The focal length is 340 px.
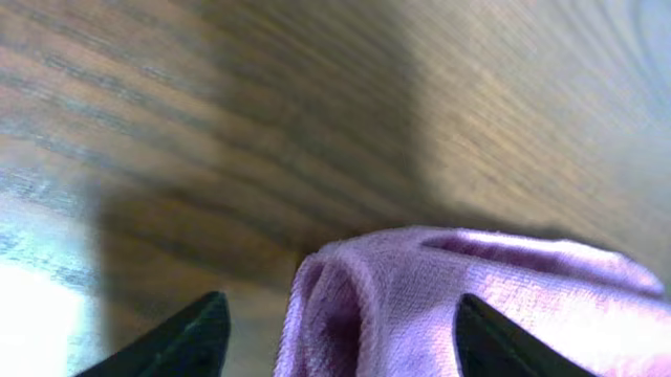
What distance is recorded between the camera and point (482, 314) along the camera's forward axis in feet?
0.257

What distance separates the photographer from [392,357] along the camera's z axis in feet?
0.351

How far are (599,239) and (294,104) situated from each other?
8.66 inches

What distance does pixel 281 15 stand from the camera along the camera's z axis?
0.112 meters

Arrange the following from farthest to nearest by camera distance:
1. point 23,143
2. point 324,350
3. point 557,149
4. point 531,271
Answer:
1. point 557,149
2. point 531,271
3. point 324,350
4. point 23,143

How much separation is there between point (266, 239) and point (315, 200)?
0.071 feet

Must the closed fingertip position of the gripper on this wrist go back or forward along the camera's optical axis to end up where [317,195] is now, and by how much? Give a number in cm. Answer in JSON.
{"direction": "forward", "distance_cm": 2.6}

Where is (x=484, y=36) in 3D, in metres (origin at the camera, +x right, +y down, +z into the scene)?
(0.069, -0.072, 0.159)

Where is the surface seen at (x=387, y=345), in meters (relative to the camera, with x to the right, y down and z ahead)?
(0.015, 0.048, 0.104)

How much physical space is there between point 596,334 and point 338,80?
204mm

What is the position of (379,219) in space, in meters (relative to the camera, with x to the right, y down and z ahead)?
(0.016, 0.012, 0.135)

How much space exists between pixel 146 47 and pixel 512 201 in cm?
17.0

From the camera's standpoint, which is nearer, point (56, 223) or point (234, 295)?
point (56, 223)

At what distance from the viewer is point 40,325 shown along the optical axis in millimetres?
86

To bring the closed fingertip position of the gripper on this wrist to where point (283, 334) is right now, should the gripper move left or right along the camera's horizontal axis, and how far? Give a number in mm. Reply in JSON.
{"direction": "left", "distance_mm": 18}

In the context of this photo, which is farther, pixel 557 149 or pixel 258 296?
pixel 557 149

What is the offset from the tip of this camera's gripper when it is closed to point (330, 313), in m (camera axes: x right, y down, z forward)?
(-0.001, 0.004, 0.008)

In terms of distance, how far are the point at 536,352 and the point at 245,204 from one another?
0.279 ft

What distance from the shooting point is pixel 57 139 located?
0.086 meters

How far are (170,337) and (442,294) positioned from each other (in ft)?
0.287

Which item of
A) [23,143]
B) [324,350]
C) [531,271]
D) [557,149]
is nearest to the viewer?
[23,143]

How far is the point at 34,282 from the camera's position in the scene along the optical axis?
0.279ft

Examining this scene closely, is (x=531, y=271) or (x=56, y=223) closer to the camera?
(x=56, y=223)

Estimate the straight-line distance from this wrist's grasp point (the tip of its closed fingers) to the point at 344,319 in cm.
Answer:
1.2

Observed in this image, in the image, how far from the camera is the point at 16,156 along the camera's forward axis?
0.082m

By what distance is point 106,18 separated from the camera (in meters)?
0.090

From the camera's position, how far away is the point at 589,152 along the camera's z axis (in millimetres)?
208
